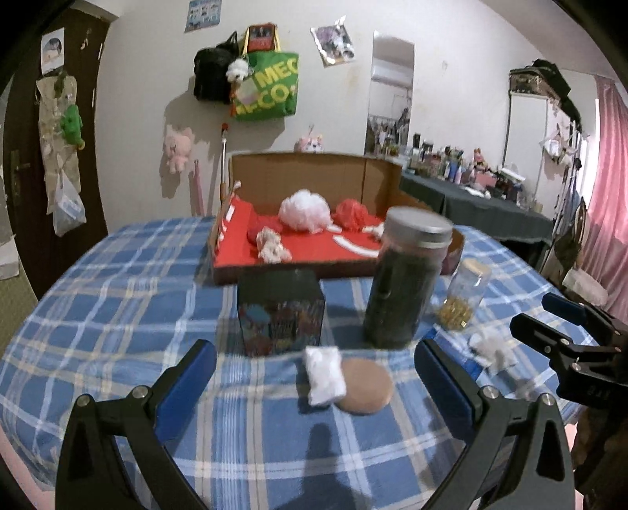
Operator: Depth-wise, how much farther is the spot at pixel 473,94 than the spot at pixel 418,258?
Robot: approx. 37.3 inches
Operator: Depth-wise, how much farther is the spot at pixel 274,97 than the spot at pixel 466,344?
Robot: approx. 26.8 inches
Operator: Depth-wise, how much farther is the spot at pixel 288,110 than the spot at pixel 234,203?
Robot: approx. 21.8 inches
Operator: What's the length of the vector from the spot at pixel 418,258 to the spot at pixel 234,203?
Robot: approx. 14.8 inches
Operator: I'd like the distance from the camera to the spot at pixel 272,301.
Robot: approx. 6.9 inches
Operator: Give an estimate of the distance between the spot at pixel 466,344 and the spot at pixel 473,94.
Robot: approx. 76.7 inches
